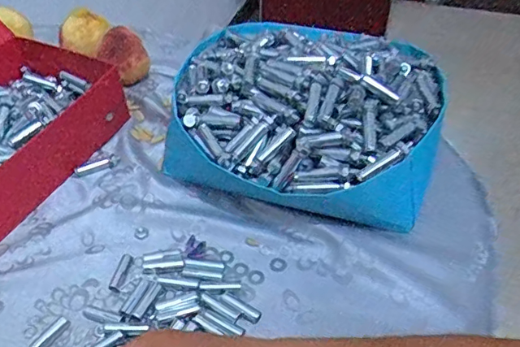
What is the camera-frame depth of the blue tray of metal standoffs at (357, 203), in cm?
54.4
